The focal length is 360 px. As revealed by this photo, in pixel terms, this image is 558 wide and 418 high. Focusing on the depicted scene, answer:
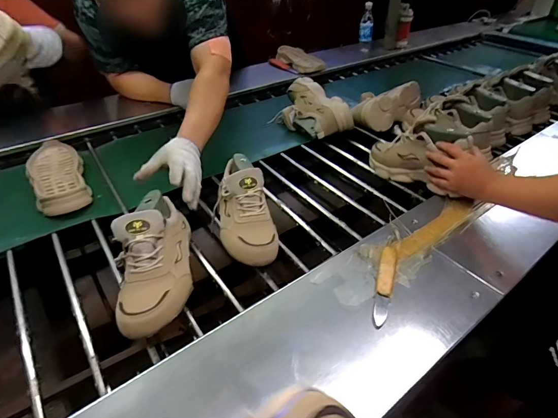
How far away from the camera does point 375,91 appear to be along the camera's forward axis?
141.7 cm

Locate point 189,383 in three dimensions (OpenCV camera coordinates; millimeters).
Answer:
(-113, 224, 476)

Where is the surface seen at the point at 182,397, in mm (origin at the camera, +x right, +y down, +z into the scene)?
(-118, 234, 463)

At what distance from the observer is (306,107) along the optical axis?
1071 millimetres

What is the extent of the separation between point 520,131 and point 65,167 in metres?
1.272

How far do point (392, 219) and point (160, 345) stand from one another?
2.085 feet

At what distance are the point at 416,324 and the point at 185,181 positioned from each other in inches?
19.69

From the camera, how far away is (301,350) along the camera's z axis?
0.499m

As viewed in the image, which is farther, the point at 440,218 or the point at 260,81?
the point at 260,81

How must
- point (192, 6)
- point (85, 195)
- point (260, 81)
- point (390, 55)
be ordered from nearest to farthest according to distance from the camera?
point (85, 195) → point (192, 6) → point (260, 81) → point (390, 55)

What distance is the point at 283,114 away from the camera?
1.111 m

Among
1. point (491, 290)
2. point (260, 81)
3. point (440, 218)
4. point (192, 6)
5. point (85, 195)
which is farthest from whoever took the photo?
point (260, 81)

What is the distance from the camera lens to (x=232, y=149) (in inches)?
42.60

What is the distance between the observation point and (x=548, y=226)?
580 mm

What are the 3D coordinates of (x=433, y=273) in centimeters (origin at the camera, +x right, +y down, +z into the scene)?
(26.6, 11.0, 59.4)

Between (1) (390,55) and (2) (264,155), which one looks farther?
(1) (390,55)

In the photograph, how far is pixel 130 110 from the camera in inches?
52.44

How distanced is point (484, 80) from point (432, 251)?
76.8cm

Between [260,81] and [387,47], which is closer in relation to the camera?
[260,81]

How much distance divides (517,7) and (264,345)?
2.669 metres

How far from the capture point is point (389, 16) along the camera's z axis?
156.6 cm

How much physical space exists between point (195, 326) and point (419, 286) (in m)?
0.365

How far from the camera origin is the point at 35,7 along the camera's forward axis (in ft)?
4.043
